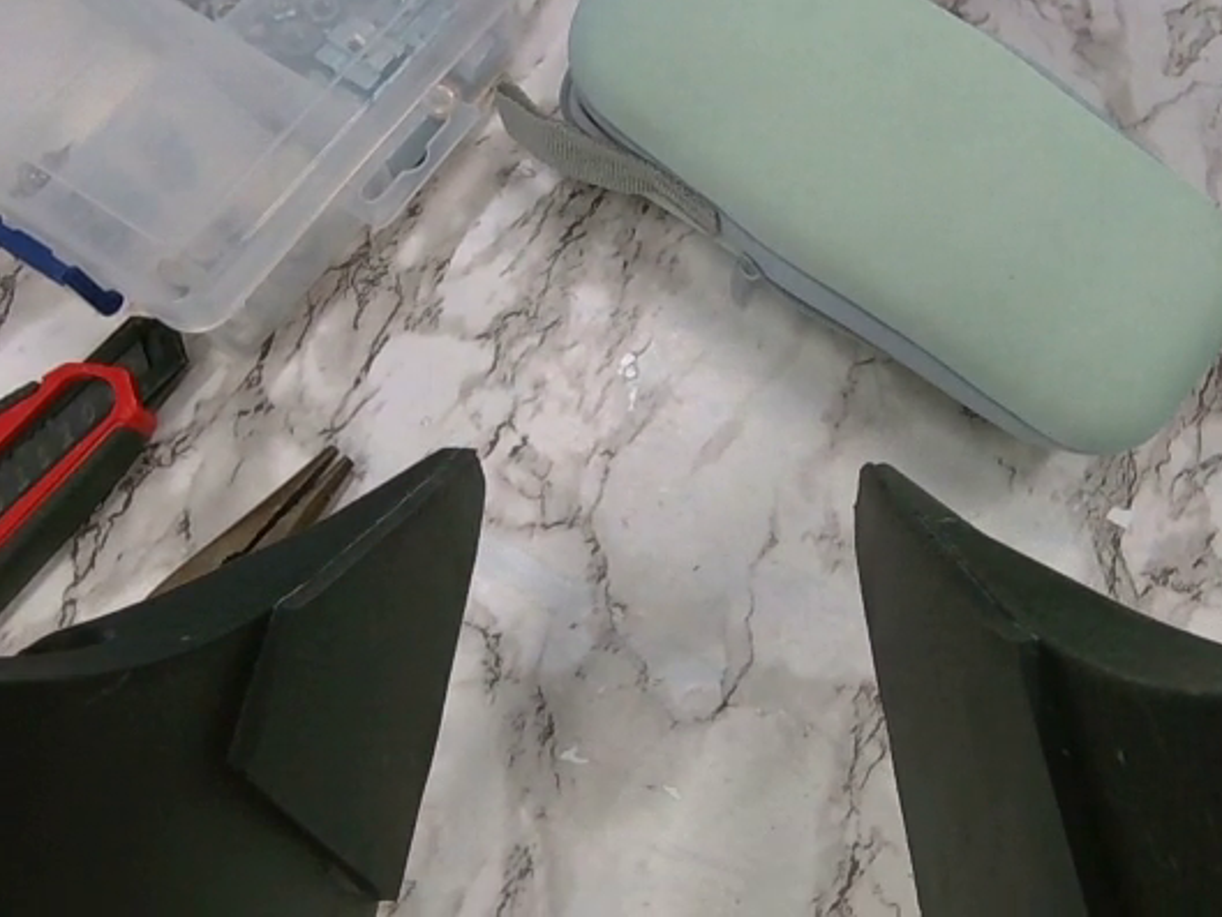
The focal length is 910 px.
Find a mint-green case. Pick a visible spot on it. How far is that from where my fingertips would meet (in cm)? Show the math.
Where the fingertips would meet: at (660, 488), depth ≈ 14.9 cm
Mint-green case: at (885, 165), depth ≈ 21.4 cm
Forward = object depth - fingertip depth = 21.4 - 14.9 = 6.5 cm
Right of the fingertips ≈ 5.0 cm
Down from the fingertips ≈ -6.8 cm
Total distance = sqrt(forward^2 + right^2 + down^2) = sqrt(6.5^2 + 5.0^2 + (-6.8)^2) = 10.7 cm
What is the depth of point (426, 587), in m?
0.12
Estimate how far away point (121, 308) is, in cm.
22.1
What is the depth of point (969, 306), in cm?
21.0
